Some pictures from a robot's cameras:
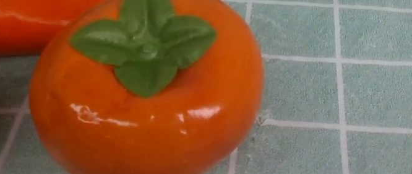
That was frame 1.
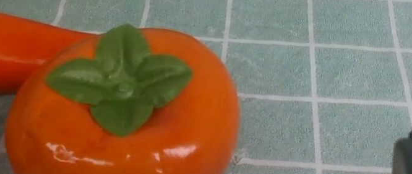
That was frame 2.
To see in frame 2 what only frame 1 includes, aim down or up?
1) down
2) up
1) down
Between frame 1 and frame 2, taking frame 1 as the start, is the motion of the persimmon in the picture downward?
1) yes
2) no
1) yes
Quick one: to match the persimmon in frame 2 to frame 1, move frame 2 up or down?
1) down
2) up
2) up
